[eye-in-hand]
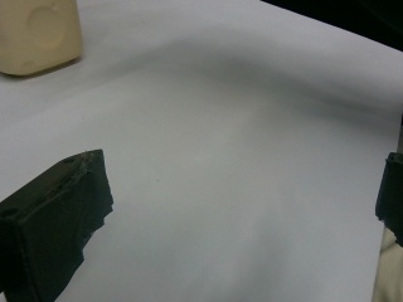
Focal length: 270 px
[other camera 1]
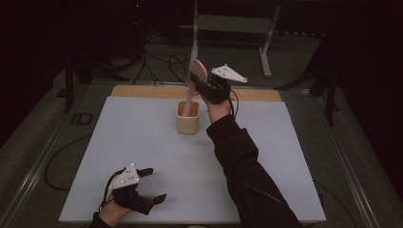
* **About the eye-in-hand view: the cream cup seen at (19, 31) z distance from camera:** 0.225 m
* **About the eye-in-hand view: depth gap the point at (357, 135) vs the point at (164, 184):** 0.070 m
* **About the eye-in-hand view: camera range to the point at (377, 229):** 0.184 m
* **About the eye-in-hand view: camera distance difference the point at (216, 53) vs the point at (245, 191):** 0.152 m
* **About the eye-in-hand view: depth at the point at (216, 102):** 0.267 m
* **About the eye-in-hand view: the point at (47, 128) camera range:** 0.214 m
